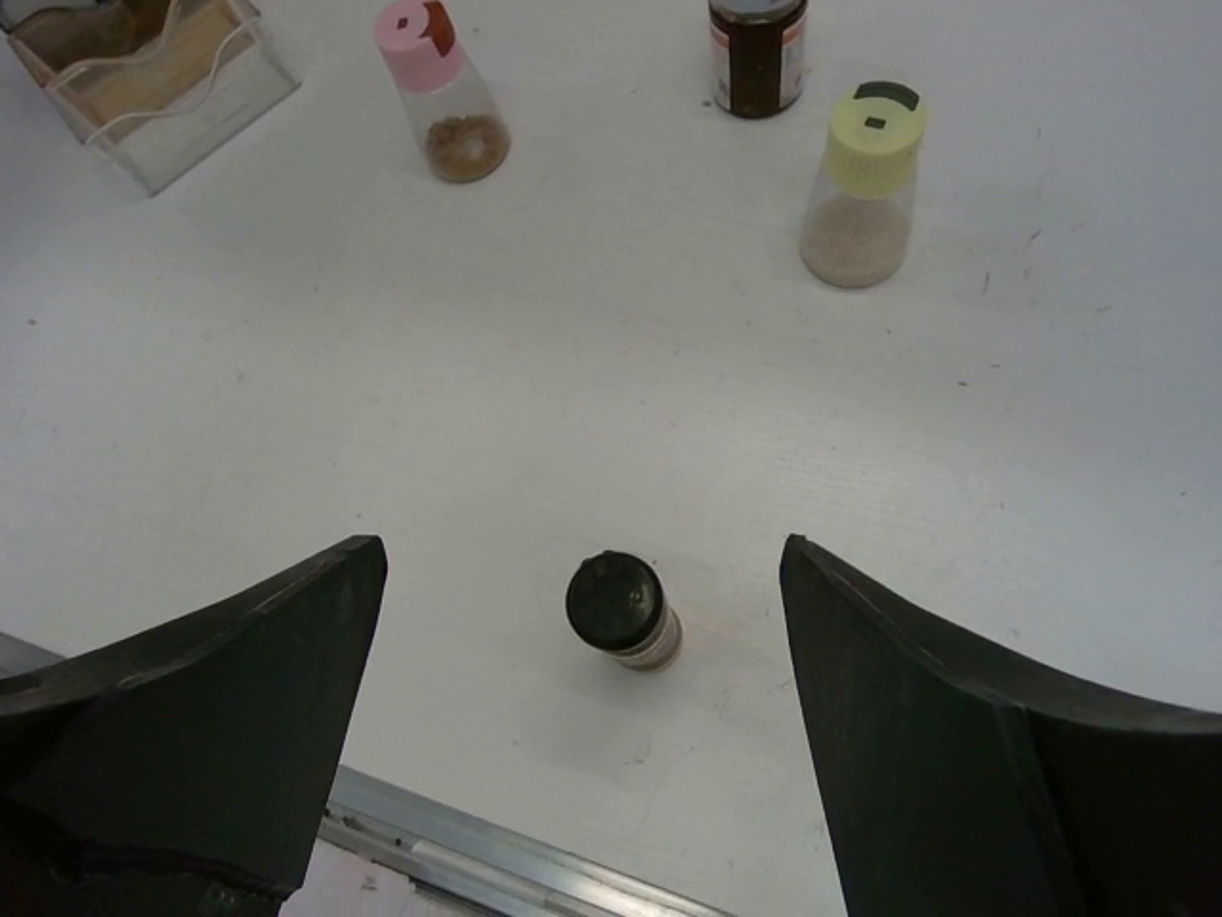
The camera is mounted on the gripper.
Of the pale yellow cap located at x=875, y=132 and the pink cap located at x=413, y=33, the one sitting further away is the pink cap.
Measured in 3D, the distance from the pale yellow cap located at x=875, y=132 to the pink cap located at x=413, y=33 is 10.9 in.
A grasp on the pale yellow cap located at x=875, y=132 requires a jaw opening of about 1.7 in.
